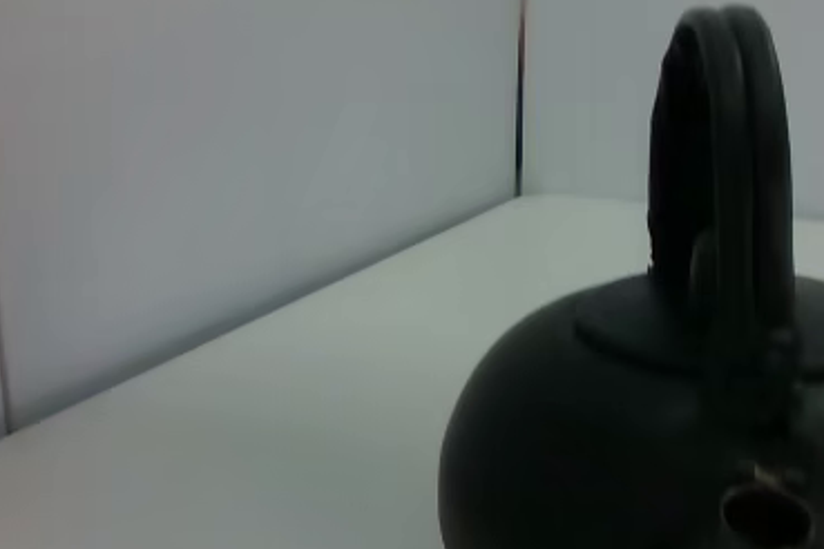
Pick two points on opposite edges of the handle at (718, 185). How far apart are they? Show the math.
Physical size ≈ 8.3 cm
Edges: (712, 12), (727, 412)
Size in the image = √((727 − 712)² + (412 − 12)²) = 400 px
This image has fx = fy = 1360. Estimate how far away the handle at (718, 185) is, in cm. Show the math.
Depth = focal length × physical size / size in the image = 1360 × 8.3 / 400 = 28.2 cm
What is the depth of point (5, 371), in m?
0.495
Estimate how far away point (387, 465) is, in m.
0.458
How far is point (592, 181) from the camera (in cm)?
79.2
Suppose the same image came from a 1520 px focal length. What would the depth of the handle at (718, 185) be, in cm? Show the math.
Depth = focal length × physical size / size in the image = 1520 × 8.3 / 400 = 31.5 cm
